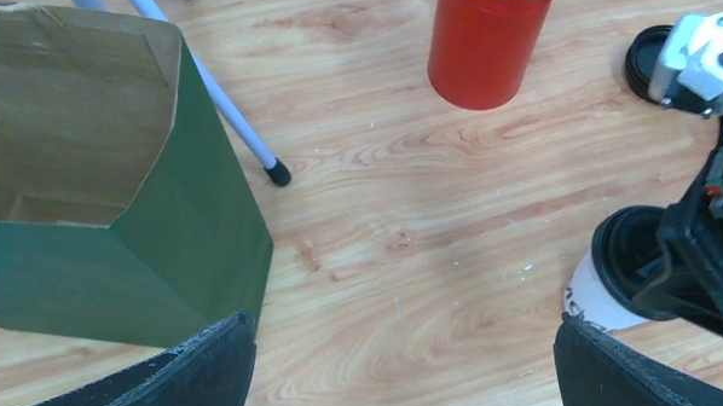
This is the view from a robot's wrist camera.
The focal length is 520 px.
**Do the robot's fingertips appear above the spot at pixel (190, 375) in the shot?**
Yes.

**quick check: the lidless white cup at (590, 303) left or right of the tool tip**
From the hand's current position, the lidless white cup at (590, 303) is to the right.

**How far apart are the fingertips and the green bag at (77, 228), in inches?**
The distance from the fingertips to the green bag at (77, 228) is 5.7 in.

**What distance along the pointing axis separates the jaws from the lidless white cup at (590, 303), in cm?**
The gripper's remaining advance to be level with the lidless white cup at (590, 303) is 15.3 cm.

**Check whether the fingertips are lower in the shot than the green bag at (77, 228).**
Yes.

